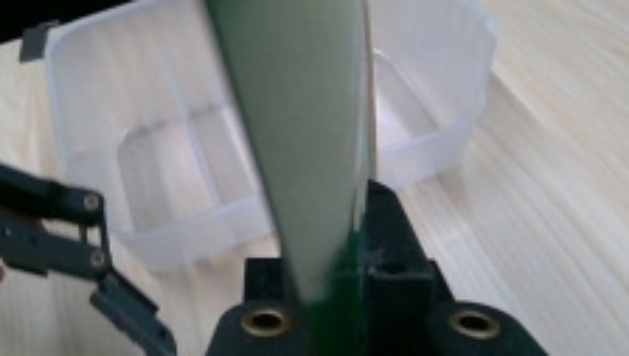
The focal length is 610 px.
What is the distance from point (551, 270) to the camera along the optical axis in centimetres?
34.1

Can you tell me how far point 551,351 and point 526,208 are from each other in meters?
0.088

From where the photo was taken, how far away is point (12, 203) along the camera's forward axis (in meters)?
0.219

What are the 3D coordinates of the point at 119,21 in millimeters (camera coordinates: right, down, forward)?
(-121, -98, 371)

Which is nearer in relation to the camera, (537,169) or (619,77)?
(537,169)

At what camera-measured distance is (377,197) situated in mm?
105

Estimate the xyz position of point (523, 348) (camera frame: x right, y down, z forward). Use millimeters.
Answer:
(23, 19, 68)

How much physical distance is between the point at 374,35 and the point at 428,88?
0.209 feet

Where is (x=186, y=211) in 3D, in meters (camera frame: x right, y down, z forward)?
(-0.081, 0.021, 0.383)

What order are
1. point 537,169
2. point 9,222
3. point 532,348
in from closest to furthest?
point 532,348, point 9,222, point 537,169

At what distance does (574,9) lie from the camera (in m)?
0.483

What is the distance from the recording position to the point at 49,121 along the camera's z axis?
44.5 cm

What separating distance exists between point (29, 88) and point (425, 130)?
1.013 ft

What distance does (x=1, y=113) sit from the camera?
455mm

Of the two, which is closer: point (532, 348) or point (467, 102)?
point (532, 348)

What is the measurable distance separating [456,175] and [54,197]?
249mm

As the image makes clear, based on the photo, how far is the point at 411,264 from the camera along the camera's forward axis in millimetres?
80

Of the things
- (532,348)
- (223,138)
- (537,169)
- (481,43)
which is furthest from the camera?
(223,138)

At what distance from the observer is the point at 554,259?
346mm

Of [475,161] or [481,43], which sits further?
[475,161]

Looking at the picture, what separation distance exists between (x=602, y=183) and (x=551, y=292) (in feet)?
0.280

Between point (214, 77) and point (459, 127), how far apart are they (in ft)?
0.577

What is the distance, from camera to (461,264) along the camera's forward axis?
1.138ft
